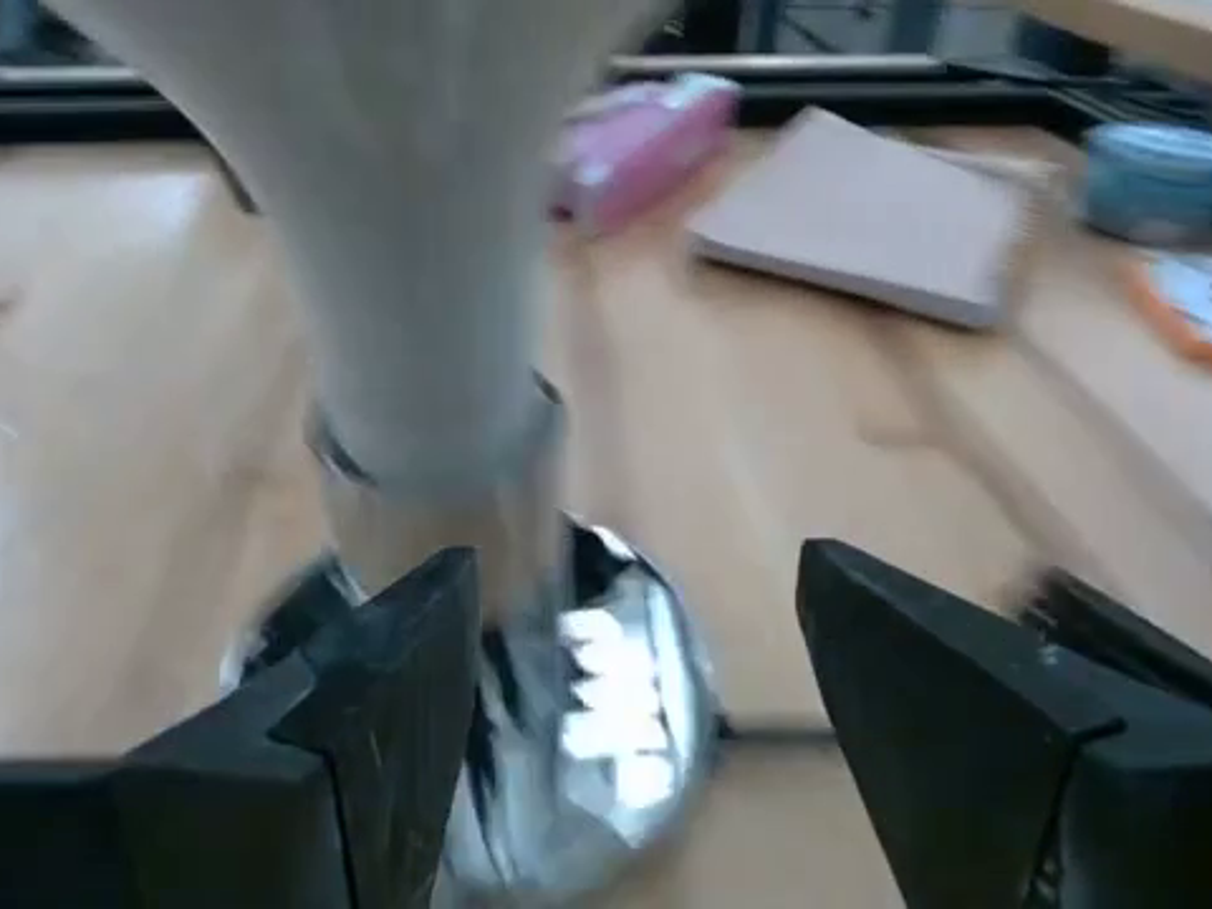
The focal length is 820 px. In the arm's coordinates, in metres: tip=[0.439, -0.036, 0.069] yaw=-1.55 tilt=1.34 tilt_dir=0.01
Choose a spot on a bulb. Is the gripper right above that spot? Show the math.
Bulb: pixel (392, 140)
Spot straight below the gripper: (616, 857)
Offset right in the image ≈ -0.029 m
Offset up in the image ≈ 0.008 m
Image right, in the arm's axes = (cos(yaw), sin(yaw)) = (cos(-1.55), sin(-1.55)) = (0.021, -1.000)
Image up, in the arm's axes = (-sin(yaw), cos(yaw)) = (1.000, 0.021)
Move = offset right × image right + offset up × image up = -0.029 × (0.021, -1.000) + 0.008 × (1.000, 0.021) = (0.007, 0.029) m
New position = tip + move = (0.439, -0.036) + (0.007, 0.029) = (0.446, -0.007) m
Distance to move = √(0.007² + 0.029²) = 0.030 m
Lined up (within 0.02 m)? 0.030 ≥ 0.02, so no
